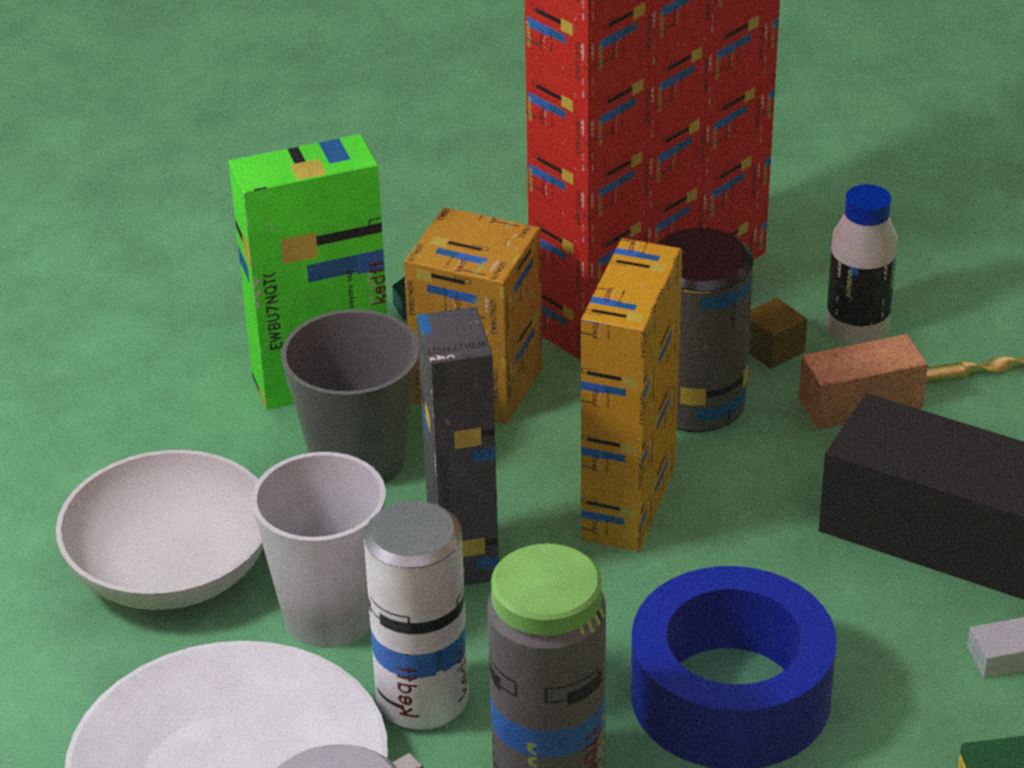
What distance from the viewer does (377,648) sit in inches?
53.13

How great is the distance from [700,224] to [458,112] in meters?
0.30

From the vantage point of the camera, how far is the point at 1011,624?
1.41m

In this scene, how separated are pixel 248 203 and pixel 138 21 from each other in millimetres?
557

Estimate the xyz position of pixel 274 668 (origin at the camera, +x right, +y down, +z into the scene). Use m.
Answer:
(-0.137, 0.164, 1.394)

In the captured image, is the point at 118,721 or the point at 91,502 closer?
the point at 118,721

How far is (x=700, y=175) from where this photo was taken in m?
1.63

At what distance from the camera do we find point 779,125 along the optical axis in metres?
1.86

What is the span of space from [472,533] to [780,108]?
582 mm

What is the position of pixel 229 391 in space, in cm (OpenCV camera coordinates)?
(-18.9, 0.5, 162.2)

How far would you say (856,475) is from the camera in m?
1.46

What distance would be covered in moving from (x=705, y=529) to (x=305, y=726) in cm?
29.1

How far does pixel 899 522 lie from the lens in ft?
4.80

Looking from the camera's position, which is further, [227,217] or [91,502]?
[227,217]

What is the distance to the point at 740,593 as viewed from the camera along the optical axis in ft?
4.58

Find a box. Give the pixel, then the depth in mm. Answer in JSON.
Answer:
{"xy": [860, 375], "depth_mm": 1562}

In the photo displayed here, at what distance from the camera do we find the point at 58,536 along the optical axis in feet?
4.77

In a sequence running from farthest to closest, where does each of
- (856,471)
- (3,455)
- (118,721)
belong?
(3,455) → (856,471) → (118,721)
